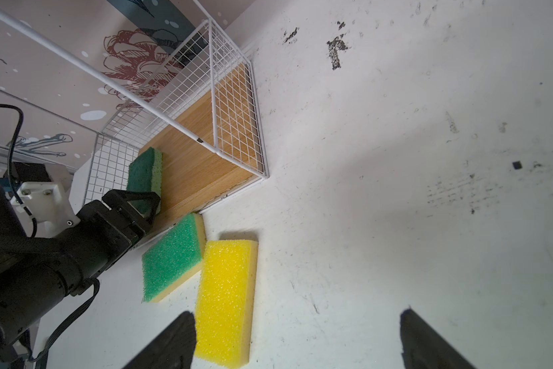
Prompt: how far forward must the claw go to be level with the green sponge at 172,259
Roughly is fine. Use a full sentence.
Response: Only counting the approach direction, the green sponge at 172,259 is forward of the fingertip plane by 17 centimetres.

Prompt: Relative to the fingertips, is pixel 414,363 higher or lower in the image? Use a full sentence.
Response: Pixel 414,363 is lower in the image.

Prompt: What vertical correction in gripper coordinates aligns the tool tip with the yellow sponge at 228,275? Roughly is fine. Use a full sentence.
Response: For the arm to point straight at the yellow sponge at 228,275, its up/down shift in the gripper's frame is 10 centimetres down.

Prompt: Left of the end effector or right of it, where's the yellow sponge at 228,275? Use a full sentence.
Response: With respect to the fingers, the yellow sponge at 228,275 is located on the left.

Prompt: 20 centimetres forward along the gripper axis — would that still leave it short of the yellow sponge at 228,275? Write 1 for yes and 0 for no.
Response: 0

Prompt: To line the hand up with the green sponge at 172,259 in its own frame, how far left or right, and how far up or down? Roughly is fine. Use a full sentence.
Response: In the tool frame, pointing the fingers straight at the green sponge at 172,259 calls for a shift of 17 centimetres to the left and 12 centimetres down.

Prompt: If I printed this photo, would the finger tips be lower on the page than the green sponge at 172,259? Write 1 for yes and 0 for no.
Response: 1.

